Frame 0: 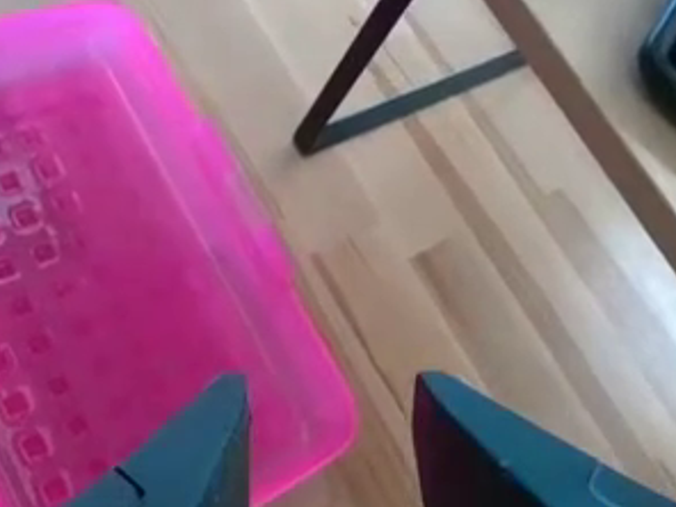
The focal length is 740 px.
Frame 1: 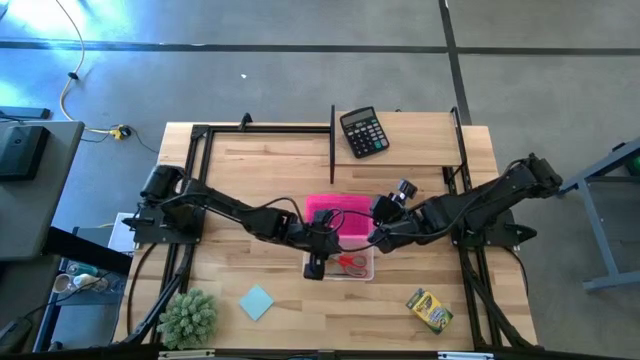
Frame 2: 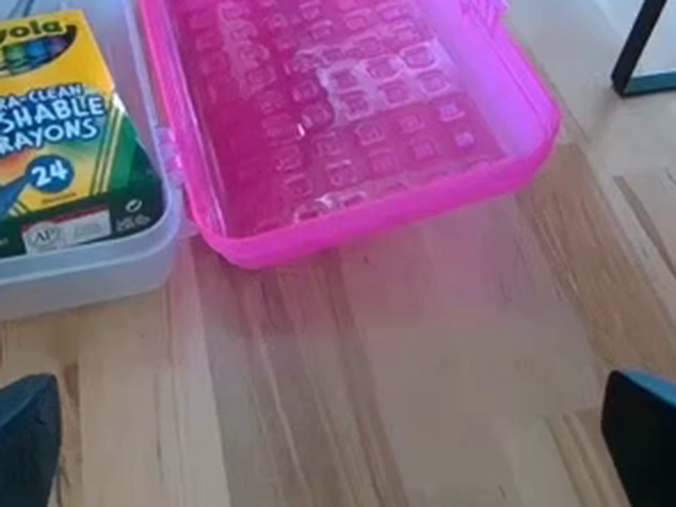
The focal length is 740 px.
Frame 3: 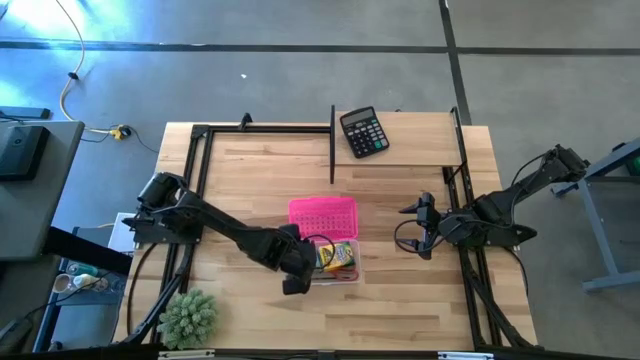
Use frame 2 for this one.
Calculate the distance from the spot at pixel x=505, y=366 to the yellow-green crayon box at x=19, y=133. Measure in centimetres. about 18.7 cm
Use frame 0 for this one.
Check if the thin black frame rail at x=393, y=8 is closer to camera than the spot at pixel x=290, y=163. yes
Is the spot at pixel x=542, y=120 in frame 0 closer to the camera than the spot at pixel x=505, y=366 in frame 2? no
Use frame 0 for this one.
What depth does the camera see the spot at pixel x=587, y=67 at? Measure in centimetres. about 23.5 cm
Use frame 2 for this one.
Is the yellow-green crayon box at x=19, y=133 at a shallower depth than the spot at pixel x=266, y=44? yes
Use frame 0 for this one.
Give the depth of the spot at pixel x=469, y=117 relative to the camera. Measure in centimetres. about 41.7 cm
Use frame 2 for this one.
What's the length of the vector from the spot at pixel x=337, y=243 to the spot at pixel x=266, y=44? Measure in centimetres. about 13.8 cm
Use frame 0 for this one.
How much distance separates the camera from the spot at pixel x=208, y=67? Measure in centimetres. about 36.1 cm
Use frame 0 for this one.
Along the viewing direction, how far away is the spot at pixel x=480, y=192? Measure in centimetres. about 39.9 cm
